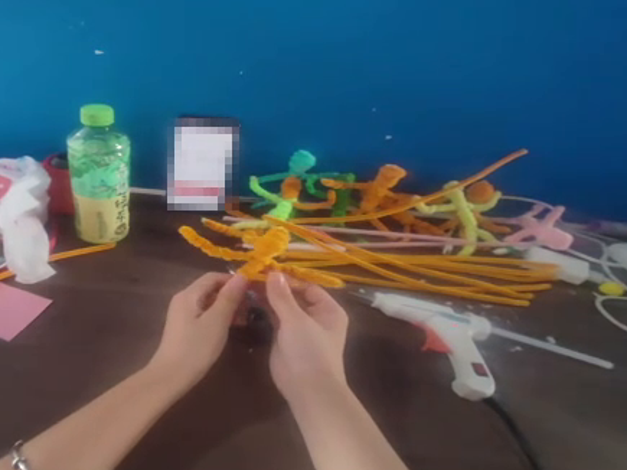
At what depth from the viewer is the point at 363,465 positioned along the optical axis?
1.087 feet

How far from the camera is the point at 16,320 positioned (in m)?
0.377

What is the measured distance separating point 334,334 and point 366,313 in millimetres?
131

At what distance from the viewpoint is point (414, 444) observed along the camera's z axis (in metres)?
0.407

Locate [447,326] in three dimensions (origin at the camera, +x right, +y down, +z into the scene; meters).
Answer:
(0.114, 0.110, 0.502)

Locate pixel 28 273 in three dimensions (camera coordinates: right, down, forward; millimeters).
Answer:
(-257, 50, 374)

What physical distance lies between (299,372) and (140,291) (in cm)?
18.9

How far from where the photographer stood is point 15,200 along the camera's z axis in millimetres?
381

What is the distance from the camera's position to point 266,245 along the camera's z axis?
1.245 feet

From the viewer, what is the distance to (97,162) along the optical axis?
39.7 cm

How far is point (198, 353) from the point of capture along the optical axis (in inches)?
13.31

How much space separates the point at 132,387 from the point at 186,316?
0.249 ft

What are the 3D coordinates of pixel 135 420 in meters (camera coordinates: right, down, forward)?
(-0.115, 0.160, 0.293)

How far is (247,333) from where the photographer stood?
1.402ft

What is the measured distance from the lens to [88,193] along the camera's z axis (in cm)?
42.1
